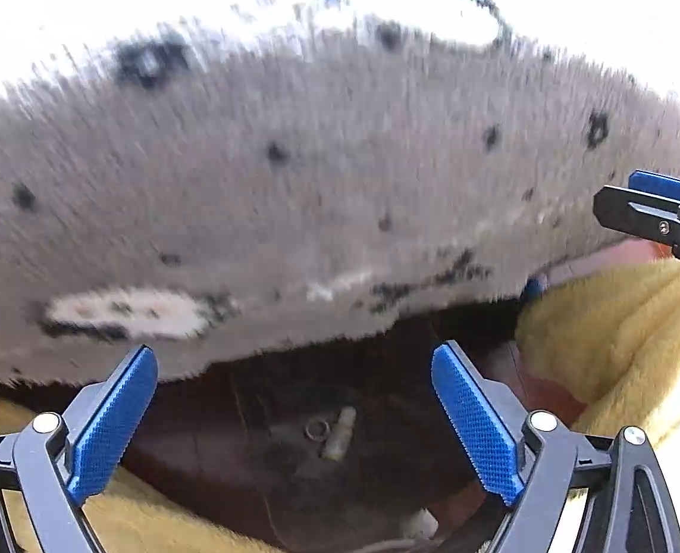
quick check: the point at <235, 110> or the point at <425, 457> closer to cam?
The point at <235, 110>.

quick check: the point at <219, 127> or the point at <166, 347> closer to cam?
The point at <219, 127>.

quick check: the point at <40, 163> or the point at <605, 241> closer to cam?
The point at <40, 163>.

What's the distance to the point at <381, 264> from the camera position?
I'd estimate 7.9 inches.

need distance the point at <40, 163> to the point at <381, 264>
I get 6.8 inches.

